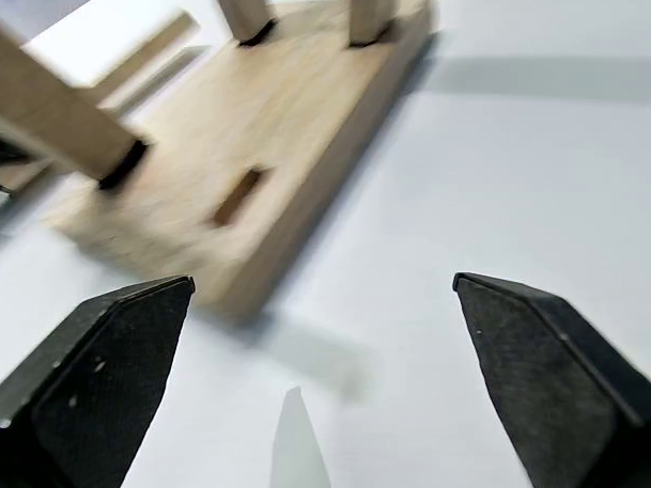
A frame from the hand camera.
Can you tell how much farther the camera is from point (x=189, y=202) than from point (x=227, y=430)? Round it.

2 inches

Has point (x=56, y=397) got more than 1.5 inches of space between it and the camera?

Yes

For this image, is the camera closer to point (x=339, y=451) or not, when compared with point (x=527, y=356)?

No

How far back from the lens is point (x=103, y=283)? Round it.

7 inches

For this image, determine the depth of point (x=535, y=297). Round it.

3 inches

Distance of point (x=535, y=297) relative to point (x=227, y=430)? Round it.

4 inches

distance point (x=56, y=397) and point (x=189, y=202)
Round it.

5 inches

